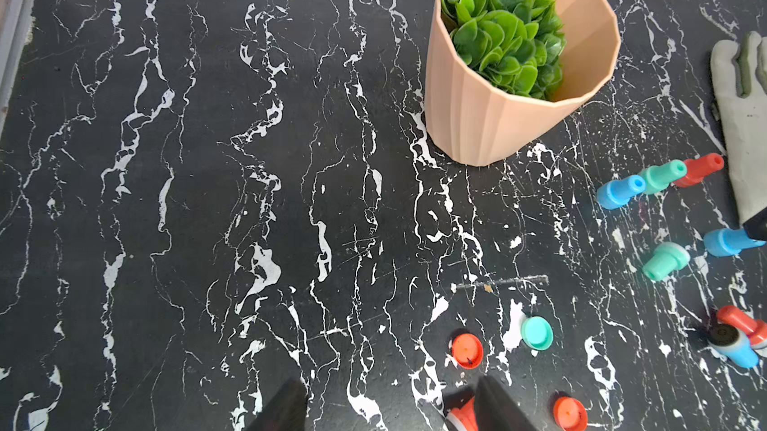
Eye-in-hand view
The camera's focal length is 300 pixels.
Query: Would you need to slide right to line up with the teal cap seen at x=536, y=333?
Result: Yes
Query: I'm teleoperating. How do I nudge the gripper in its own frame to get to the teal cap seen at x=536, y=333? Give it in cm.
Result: 12.8 centimeters right; 11.7 centimeters down; 13.7 centimeters forward
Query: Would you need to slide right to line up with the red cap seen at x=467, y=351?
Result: Yes
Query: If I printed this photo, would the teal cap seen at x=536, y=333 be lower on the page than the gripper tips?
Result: No
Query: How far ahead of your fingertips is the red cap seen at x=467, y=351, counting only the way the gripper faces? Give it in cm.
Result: 12.4 centimeters
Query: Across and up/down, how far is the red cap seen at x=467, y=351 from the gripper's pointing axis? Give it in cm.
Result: 6.4 centimeters right; 12.4 centimeters down
